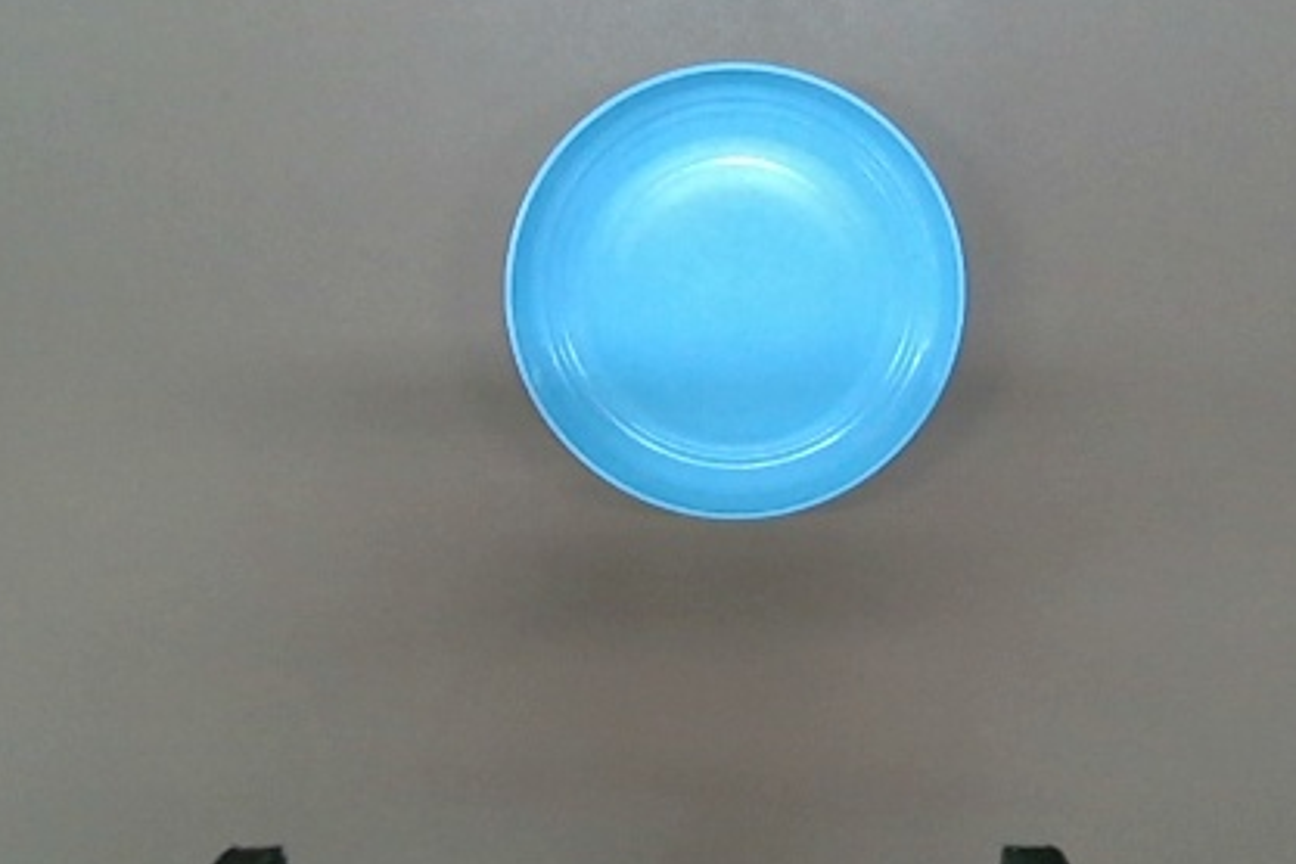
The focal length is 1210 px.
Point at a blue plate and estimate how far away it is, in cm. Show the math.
Location: (738, 287)
Endpoints: (505, 292), (965, 292)
Size in the image = 965 - 505 = 460 px
Real size: about 19.7 cm
Depth = focal length * real size / size in the image = 1210 * 19.7 / 460 = 51.8 cm
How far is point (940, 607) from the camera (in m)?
0.58
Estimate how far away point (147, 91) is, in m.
0.52
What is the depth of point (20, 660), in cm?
58.4
